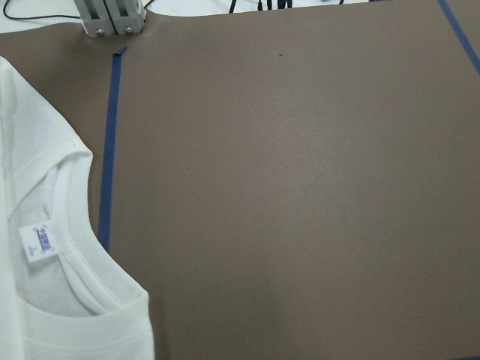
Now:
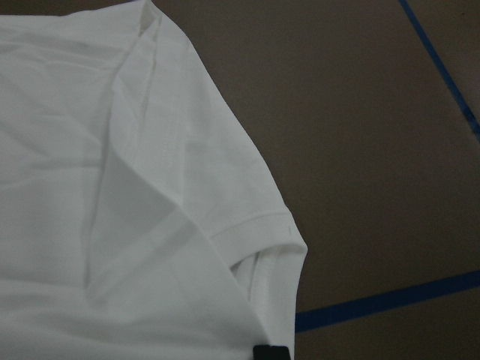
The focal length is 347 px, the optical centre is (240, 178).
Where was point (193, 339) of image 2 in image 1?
out of view
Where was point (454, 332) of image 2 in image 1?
out of view
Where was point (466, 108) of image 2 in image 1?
out of view
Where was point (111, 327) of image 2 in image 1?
out of view
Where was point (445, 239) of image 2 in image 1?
out of view
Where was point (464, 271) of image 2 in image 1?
out of view
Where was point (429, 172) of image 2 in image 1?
out of view
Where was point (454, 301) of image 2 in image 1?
out of view
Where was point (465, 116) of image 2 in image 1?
out of view
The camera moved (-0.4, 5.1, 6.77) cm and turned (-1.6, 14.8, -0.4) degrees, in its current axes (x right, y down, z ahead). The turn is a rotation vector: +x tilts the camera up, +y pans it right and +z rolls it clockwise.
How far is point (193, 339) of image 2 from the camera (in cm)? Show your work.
Same point in image 1: out of view, so can't triangulate
Estimated depth ≈ 17.3 cm
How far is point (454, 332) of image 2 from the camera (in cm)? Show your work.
Same point in image 1: out of view, so can't triangulate
Estimated depth ≈ 21.1 cm
